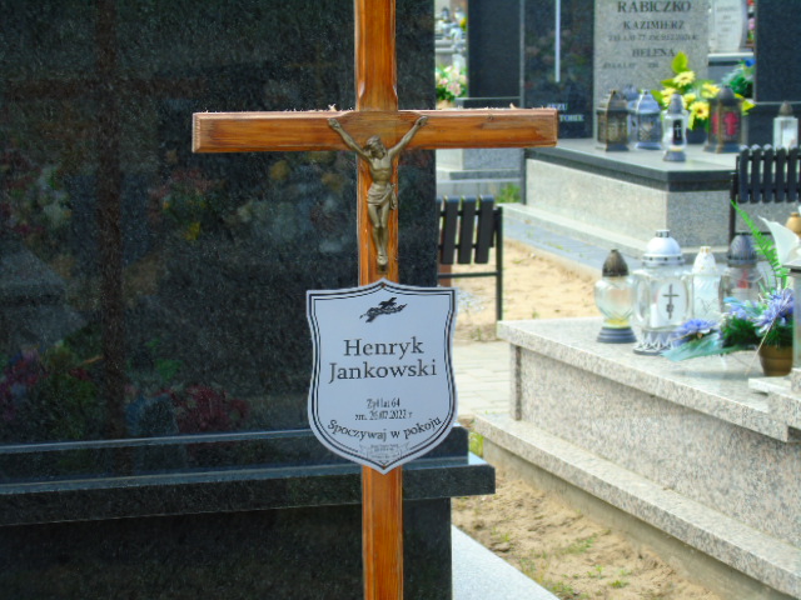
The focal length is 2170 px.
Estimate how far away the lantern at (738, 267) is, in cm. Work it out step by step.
Endpoints: (741, 232), (741, 300)
True size: about 18.5 cm
Apparent size = 300 - 232 = 68 px
Depth = focal length * true size / apparent size = 2170 * 18.5 / 68 = 590.4 cm
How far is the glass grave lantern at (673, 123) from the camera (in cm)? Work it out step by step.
Endpoints: (674, 92), (674, 162)
True size: about 35.1 cm
Apparent size = 162 - 92 = 70 px
Depth = focal length * true size / apparent size = 2170 * 35.1 / 70 = 1088.1 cm
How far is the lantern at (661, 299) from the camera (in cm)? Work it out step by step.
Endpoints: (661, 229), (661, 352)
True size: about 32.4 cm
Apparent size = 352 - 229 = 123 px
Depth = focal length * true size / apparent size = 2170 * 32.4 / 123 = 571.6 cm
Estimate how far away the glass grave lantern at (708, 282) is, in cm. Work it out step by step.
Endpoints: (705, 246), (707, 319)
True size: about 20.2 cm
Apparent size = sqrt((707 - 705)^2 + (319 - 246)^2) = 73 px
Depth = focal length * true size / apparent size = 2170 * 20.2 / 73 = 600.5 cm
